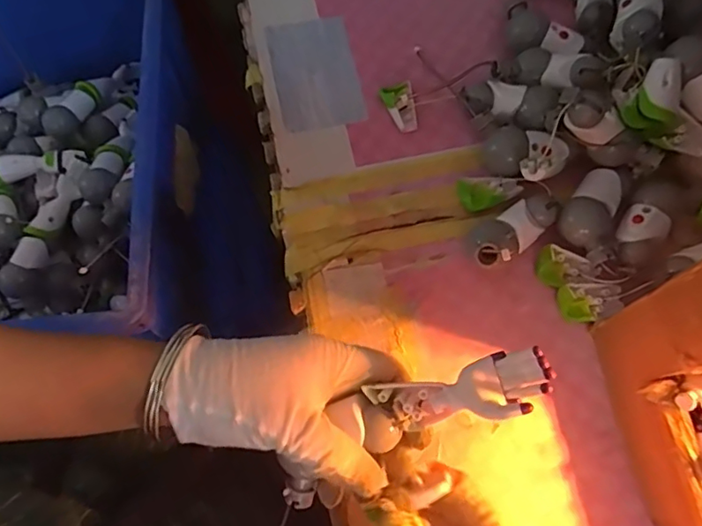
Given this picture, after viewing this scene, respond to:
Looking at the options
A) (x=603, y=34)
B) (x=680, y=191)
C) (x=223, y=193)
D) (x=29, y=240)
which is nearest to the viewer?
(x=680, y=191)

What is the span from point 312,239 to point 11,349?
0.21 m

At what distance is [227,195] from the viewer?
80.0 cm

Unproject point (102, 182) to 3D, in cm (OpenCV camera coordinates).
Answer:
(-24.3, -7.9, 55.3)

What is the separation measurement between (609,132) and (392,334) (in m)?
0.21

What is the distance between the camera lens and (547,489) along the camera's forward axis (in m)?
0.36

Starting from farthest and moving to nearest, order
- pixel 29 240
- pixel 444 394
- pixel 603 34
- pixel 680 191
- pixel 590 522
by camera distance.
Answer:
pixel 29 240, pixel 603 34, pixel 680 191, pixel 590 522, pixel 444 394

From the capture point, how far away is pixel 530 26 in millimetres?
463

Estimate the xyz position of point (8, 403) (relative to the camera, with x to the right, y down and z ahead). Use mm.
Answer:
(-173, 71, 284)

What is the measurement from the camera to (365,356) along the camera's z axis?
302 millimetres

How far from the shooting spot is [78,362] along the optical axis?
0.28 m

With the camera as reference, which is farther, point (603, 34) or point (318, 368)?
point (603, 34)

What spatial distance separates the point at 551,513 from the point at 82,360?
0.968 ft

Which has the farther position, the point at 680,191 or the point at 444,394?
the point at 680,191

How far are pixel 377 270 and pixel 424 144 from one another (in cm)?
11.5

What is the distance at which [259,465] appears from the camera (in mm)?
447

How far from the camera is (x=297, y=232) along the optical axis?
0.43 meters

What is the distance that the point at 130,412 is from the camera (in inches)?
11.48

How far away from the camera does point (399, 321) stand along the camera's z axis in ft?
1.32

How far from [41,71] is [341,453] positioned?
24.73 inches

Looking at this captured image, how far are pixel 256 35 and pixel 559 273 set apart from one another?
318 millimetres

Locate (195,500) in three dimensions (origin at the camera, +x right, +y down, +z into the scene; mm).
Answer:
(-114, 174, 412)

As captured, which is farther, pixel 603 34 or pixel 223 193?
pixel 223 193
